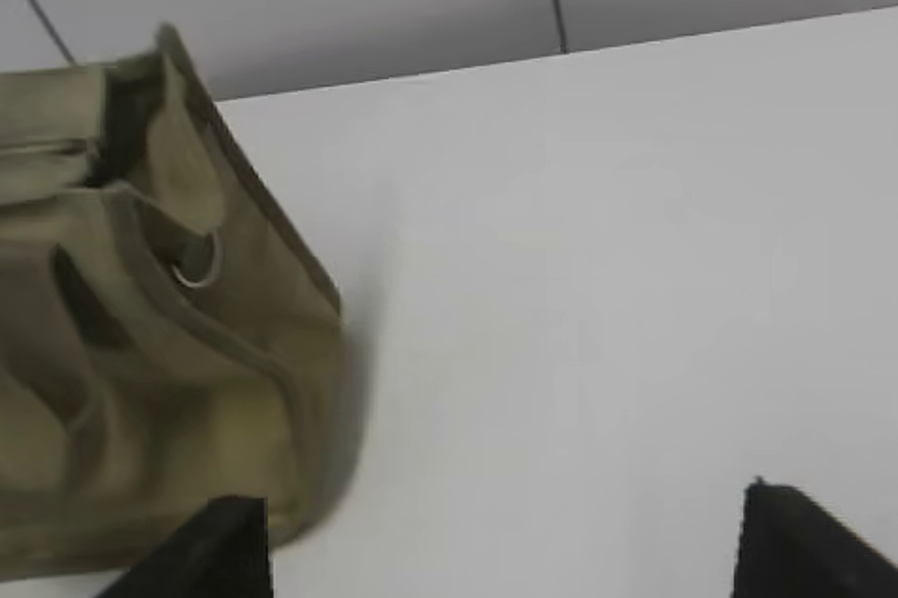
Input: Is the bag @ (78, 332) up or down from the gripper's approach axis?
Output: down
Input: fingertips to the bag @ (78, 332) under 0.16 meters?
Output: no
